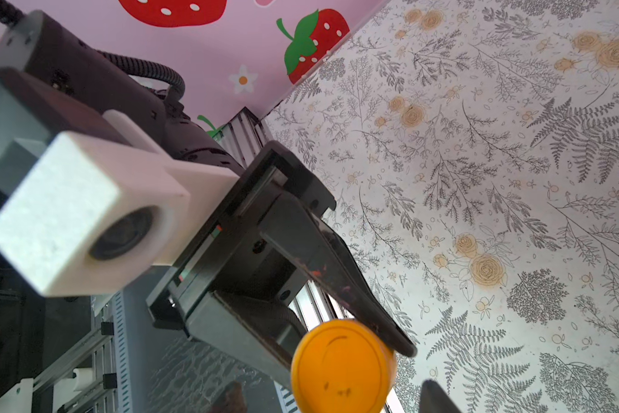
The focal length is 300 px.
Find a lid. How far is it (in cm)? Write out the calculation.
Location: (342, 376)
Edge pixels: (297, 347), (384, 405)
Size in pixels = √((384 − 297)² + (405 − 347)²) = 105 px
True size ≈ 3.3 cm
Distance from the camera = focal length × true size / size in pixels = 300 × 3.3 / 105 = 9.4 cm
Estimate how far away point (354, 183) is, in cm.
52.5
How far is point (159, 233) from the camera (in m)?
0.09
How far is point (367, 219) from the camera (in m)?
0.49
